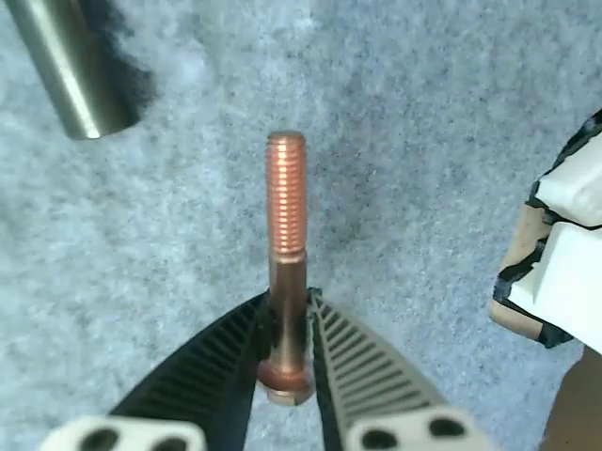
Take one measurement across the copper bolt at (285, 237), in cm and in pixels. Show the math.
Actual size: about 7.6 cm
Edge pixels: (285, 132), (285, 404)
Apparent size = 404 - 132 = 272 px
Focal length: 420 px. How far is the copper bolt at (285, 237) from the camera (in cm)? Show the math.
Depth = focal length * actual size / apparent size = 420 * 7.6 / 272 = 11.7 cm
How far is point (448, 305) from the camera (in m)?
0.193
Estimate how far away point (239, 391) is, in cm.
9.2
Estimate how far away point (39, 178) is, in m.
0.110
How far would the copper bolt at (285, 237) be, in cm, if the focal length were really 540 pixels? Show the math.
Depth = focal length * actual size / apparent size = 540 * 7.6 / 272 = 15.1 cm
